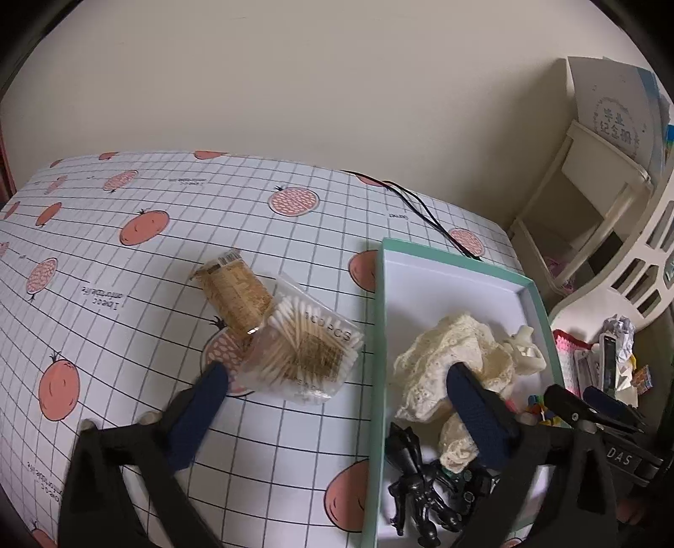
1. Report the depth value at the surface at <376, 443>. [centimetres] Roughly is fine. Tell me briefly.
The surface at <376, 443> is at a depth of 16 centimetres.
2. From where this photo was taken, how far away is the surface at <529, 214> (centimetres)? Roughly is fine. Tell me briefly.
Measured from the camera, the surface at <529, 214> is 44 centimetres away.
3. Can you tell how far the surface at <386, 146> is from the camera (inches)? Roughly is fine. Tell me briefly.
Along the camera's viewing axis, the surface at <386, 146> is 17 inches out.
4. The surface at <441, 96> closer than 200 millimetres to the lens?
No.
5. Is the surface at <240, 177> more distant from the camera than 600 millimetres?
No.
